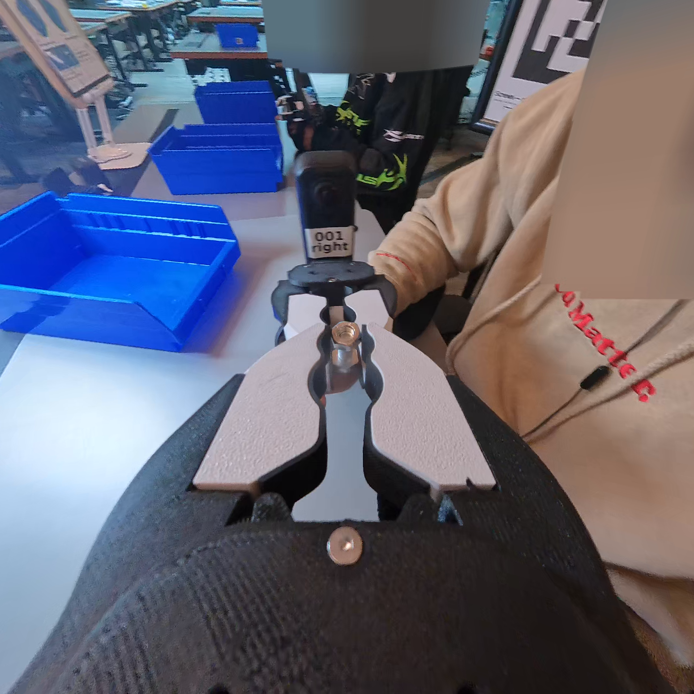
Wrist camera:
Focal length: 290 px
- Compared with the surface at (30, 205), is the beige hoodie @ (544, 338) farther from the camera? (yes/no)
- No.
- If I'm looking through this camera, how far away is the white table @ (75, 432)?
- In camera coordinates, the white table @ (75, 432) has a depth of 31.7 cm.
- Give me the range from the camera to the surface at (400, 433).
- The surface at (400, 433) appears at a camera distance of 7.5 cm.
